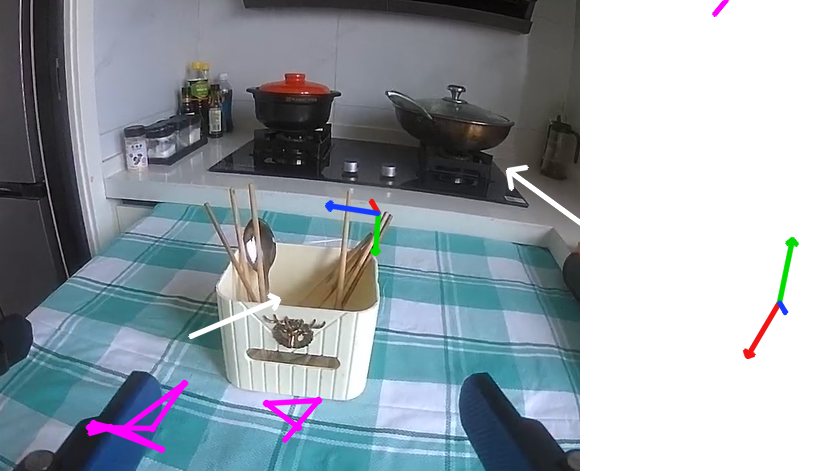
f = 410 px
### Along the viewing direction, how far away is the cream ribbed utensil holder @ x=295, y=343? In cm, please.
40 centimetres

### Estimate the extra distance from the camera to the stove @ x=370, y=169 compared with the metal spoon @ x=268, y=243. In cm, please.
51 centimetres

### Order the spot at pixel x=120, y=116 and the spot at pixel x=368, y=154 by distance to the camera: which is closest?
the spot at pixel x=120, y=116

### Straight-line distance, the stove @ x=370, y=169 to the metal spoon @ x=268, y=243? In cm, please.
58 centimetres

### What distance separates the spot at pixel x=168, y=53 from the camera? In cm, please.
115 centimetres

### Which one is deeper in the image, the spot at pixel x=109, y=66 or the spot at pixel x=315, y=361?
the spot at pixel x=109, y=66

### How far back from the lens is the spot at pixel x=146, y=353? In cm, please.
49 centimetres

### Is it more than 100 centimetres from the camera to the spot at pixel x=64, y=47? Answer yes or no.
no

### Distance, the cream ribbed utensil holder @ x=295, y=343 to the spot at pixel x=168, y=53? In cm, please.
107 centimetres

